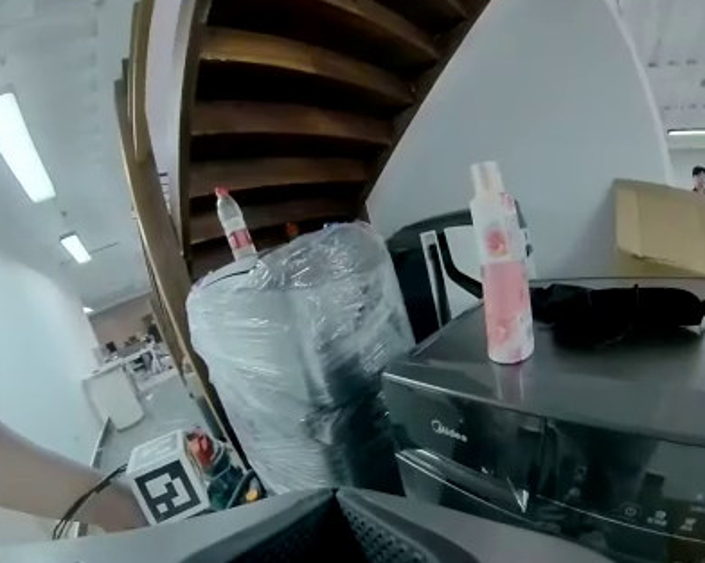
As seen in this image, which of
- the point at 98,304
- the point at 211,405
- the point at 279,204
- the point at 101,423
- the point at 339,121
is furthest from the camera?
the point at 98,304

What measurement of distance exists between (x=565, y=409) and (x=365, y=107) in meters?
1.633

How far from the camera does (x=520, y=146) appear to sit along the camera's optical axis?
125.3 cm

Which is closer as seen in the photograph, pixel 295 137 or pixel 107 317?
pixel 295 137

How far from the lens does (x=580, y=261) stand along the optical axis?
118.9 centimetres

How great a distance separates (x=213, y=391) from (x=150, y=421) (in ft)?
8.532

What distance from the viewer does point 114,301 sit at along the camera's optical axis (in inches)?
172.65

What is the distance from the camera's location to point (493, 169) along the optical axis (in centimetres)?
27.6

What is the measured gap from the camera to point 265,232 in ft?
5.374

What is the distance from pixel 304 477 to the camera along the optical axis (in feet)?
2.025

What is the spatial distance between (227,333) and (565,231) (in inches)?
61.25

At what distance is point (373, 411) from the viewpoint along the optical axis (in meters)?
0.659

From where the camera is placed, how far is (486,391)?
23.2cm

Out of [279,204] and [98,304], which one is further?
[98,304]

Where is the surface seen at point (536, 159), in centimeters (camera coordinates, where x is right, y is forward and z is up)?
(89.7, 122.0, 64.5)

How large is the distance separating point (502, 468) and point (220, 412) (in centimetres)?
137.8

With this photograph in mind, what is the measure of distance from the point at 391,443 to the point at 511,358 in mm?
548

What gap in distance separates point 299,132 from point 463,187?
906mm

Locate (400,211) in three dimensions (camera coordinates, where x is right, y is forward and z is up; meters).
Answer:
(0.310, 1.820, 0.466)

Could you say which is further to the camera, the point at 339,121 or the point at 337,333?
the point at 339,121

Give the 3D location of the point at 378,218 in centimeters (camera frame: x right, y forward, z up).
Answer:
(18.1, 194.1, 44.2)

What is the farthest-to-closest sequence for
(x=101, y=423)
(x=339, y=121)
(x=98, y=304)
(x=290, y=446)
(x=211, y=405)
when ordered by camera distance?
(x=98, y=304)
(x=101, y=423)
(x=339, y=121)
(x=211, y=405)
(x=290, y=446)

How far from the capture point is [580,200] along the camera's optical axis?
1.138 m
